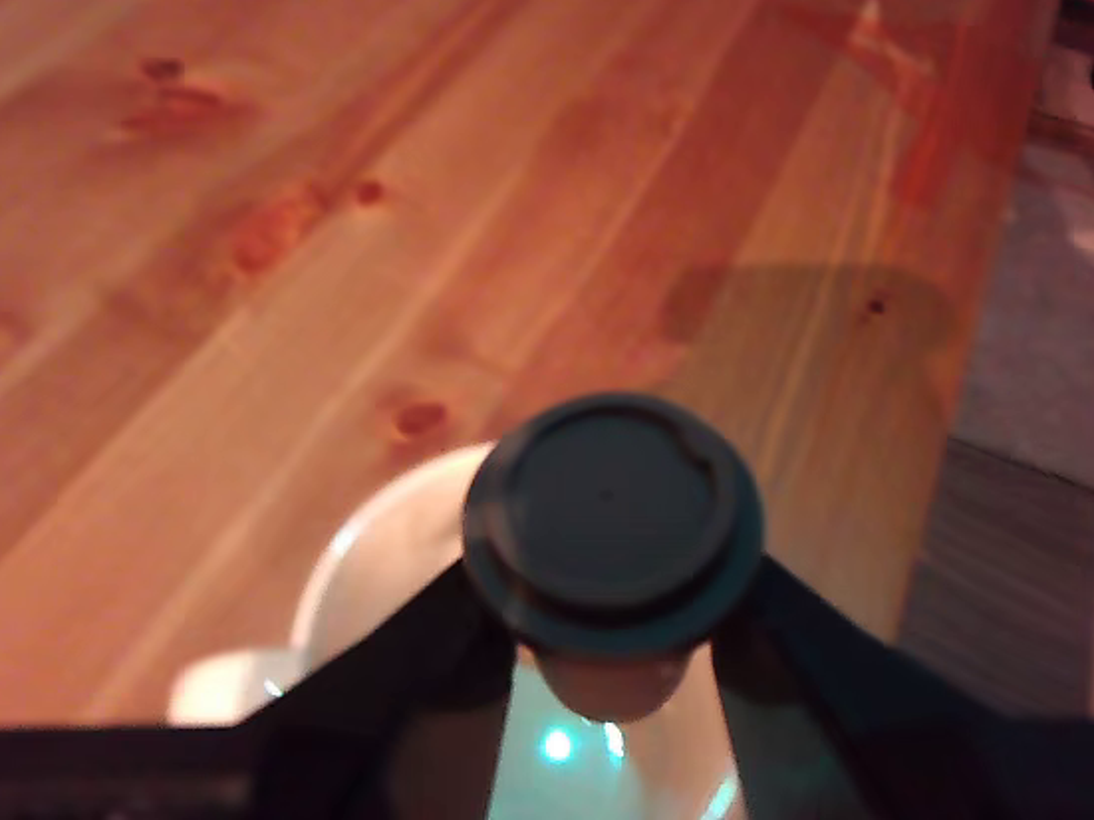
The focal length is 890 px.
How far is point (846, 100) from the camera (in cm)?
39.3
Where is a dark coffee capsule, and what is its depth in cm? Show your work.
Position in the image: (610, 525)
Edges: (508, 626), (736, 453)
Size in the image = sqrt((736 - 508)^2 + (626 - 453)^2) = 286 px
True size: about 3.3 cm
Depth = focal length * true size / size in the image = 890 * 3.3 / 286 = 10.3 cm
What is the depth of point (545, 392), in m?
0.289
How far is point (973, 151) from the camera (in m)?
0.378
